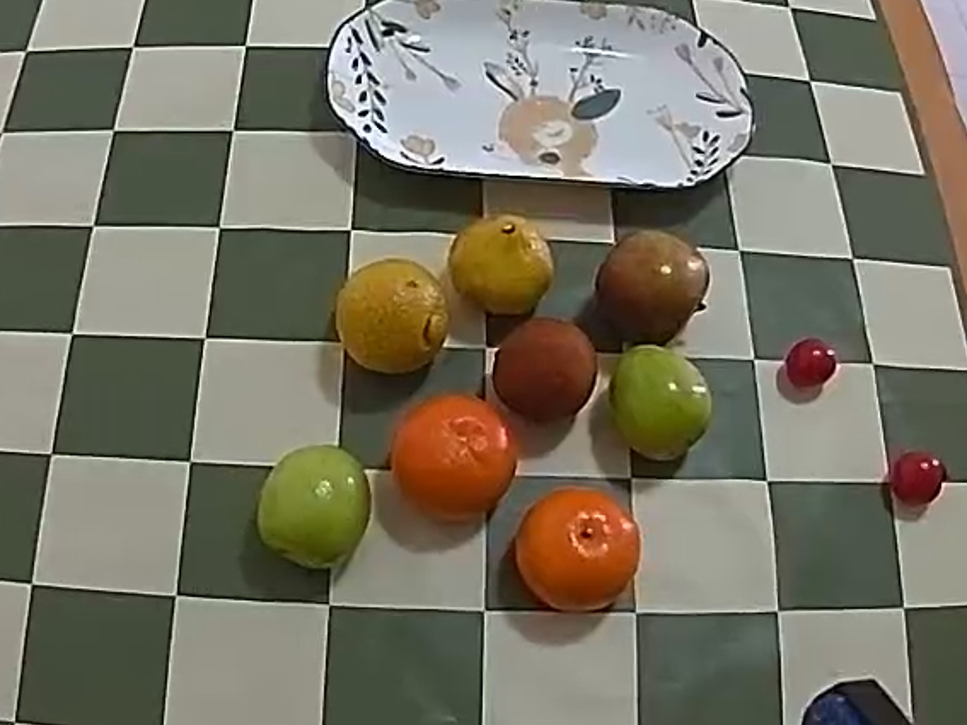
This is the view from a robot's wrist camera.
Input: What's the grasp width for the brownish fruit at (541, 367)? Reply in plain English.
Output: Probably around 5.5 cm.
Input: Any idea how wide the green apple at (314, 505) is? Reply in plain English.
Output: Close to 5.6 cm.
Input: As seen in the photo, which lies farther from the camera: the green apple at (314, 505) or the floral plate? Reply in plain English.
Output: The farther one is the floral plate.
